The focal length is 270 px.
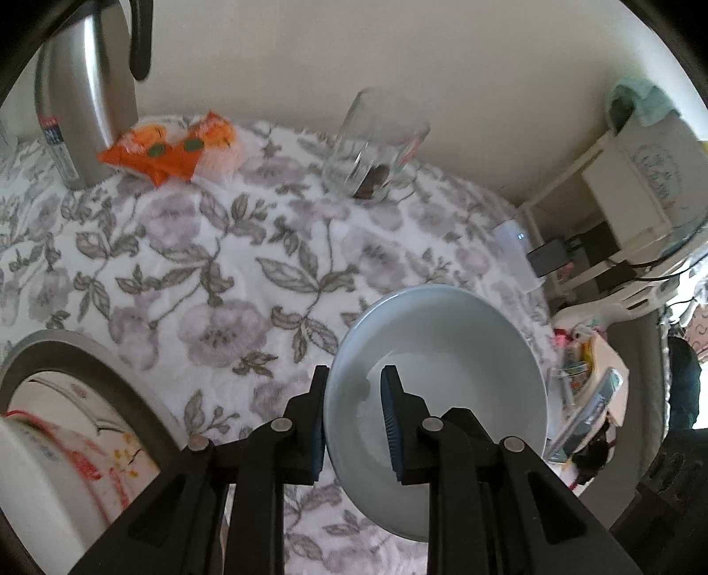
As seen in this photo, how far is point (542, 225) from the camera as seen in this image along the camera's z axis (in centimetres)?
52.9

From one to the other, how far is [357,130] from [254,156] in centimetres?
13.2

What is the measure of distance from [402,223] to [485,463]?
0.289 meters

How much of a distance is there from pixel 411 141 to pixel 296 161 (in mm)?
144

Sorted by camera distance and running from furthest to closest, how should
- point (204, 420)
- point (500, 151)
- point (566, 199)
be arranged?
point (566, 199), point (500, 151), point (204, 420)

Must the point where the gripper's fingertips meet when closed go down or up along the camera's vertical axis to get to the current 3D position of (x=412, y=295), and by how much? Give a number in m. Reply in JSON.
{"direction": "up", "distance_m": 0.039}

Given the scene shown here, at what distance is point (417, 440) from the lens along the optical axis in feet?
0.243

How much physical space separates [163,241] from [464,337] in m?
0.258

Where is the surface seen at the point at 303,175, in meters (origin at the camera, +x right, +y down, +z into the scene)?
(-0.057, -0.149, 0.287)

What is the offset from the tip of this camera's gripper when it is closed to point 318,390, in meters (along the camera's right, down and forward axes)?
(-0.013, -0.002, -0.032)

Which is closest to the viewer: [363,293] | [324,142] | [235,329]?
[235,329]

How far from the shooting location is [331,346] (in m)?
0.233

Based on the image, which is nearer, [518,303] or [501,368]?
[501,368]

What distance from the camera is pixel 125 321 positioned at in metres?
0.171

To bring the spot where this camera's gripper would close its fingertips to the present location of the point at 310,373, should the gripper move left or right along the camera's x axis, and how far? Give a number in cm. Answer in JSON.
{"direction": "left", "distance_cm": 3.5}

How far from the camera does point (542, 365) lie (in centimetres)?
33.4

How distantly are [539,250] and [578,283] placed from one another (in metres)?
0.150

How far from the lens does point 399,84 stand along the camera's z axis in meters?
0.289

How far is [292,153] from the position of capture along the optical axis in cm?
29.4

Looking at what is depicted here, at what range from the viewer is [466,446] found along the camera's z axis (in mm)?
65

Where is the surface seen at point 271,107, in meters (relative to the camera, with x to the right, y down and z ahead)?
(-0.119, -0.289, 0.310)

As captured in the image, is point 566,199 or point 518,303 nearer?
point 518,303

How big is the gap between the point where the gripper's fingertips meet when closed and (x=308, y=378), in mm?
97

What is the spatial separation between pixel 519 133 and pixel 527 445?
0.509 metres

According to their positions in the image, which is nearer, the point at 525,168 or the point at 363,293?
the point at 363,293

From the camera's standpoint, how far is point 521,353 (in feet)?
0.408

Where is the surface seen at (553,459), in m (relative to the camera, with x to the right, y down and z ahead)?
(0.299, 0.231, 0.271)
